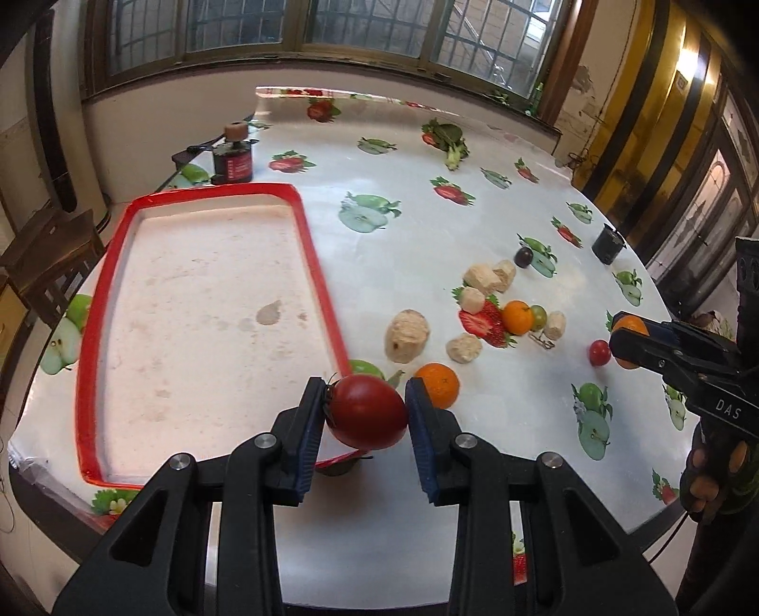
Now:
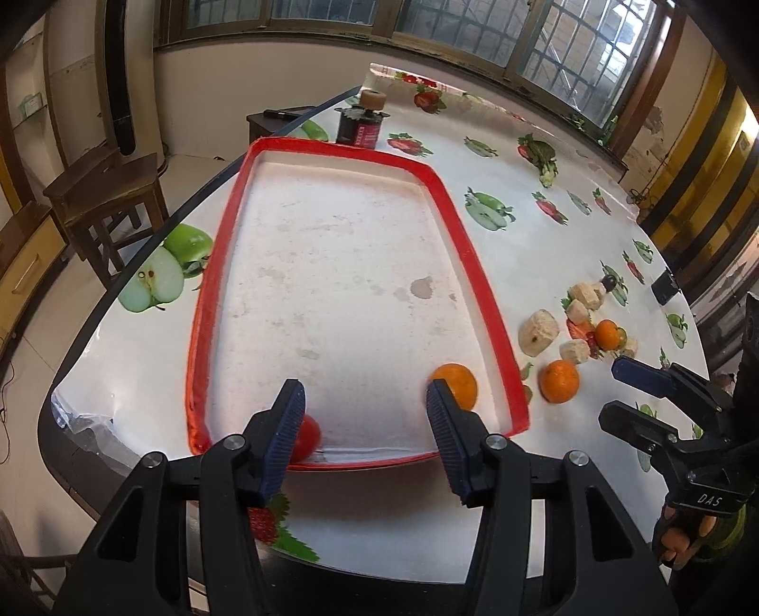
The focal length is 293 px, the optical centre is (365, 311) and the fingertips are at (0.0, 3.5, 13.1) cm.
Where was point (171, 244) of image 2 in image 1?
[71, 314]
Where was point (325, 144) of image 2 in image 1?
[192, 189]
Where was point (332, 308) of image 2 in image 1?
[182, 349]
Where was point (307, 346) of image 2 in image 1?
[161, 387]
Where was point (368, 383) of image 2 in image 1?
[210, 414]
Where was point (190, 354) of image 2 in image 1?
[76, 405]
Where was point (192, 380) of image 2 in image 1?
[78, 425]
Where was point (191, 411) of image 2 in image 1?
[79, 446]
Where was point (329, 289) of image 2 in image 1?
[181, 332]
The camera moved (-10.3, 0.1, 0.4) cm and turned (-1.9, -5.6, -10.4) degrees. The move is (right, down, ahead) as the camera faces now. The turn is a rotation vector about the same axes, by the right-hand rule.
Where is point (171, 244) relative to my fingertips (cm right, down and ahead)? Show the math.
Match in image 1: (71, 314)
Lens distortion: too large to triangulate
Depth by eye ≈ 19.1 cm
Right of the camera ≈ -15.4 cm
Down from the camera ≈ -5.3 cm
Offset = (right, down, depth) - fingertips = (-15.4, -5.3, 19.1) - (0.0, 3.5, 13.1) = (-15.4, -8.8, 6.0) cm
Between the fingers? no
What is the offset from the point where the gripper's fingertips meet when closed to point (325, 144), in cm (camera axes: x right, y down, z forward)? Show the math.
Match in image 1: (192, 189)
Lens distortion: too large to triangulate
Depth by eye ≈ 27.5 cm
Right of the camera ≈ -4.3 cm
Down from the camera ≈ -17.9 cm
Offset = (right, down, depth) - fingertips = (-4.3, -17.9, 27.5) - (0.0, 3.5, 13.1) = (-4.3, -21.4, 14.4) cm
Between the fingers? no
